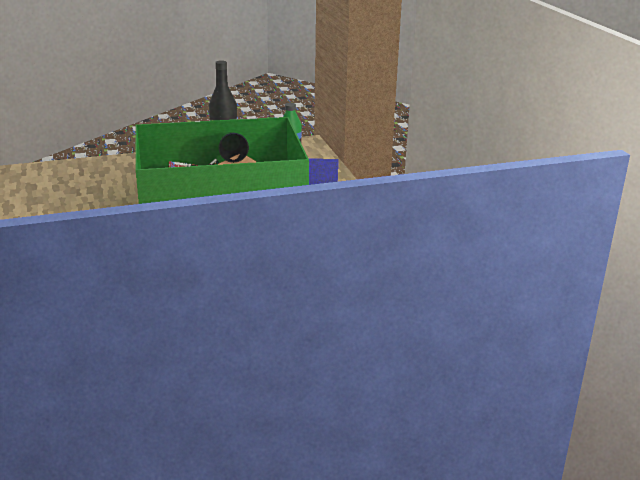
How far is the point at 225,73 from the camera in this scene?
216.8cm

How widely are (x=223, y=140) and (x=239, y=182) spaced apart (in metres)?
0.26

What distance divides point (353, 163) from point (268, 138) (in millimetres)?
1637

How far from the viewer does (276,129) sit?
7.179ft

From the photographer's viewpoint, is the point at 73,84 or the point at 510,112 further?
the point at 73,84

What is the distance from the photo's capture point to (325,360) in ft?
3.77

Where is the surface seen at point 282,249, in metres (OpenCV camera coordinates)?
(-0.048, 0.012, 1.043)

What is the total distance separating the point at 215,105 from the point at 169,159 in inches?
7.47

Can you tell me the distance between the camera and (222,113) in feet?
7.18

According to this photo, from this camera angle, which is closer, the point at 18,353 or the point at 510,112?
the point at 18,353

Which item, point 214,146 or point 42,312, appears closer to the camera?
point 42,312

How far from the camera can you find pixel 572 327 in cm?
126.6

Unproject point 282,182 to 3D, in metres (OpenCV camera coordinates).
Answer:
(-0.089, -0.136, 1.938)

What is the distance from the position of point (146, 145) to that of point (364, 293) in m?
1.19

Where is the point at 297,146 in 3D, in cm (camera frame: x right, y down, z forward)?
(-5.6, -23.4, 204.9)

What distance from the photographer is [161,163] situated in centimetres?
216.9

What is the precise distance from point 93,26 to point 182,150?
110.28 inches

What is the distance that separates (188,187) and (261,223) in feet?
3.00

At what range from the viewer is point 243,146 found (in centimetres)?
211.0

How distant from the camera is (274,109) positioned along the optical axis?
537.9 centimetres

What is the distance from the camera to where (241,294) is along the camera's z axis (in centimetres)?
105.6

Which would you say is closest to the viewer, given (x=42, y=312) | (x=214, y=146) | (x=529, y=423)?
(x=42, y=312)

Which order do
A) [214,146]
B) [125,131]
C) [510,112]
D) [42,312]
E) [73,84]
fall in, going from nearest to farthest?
[42,312]
[510,112]
[214,146]
[73,84]
[125,131]
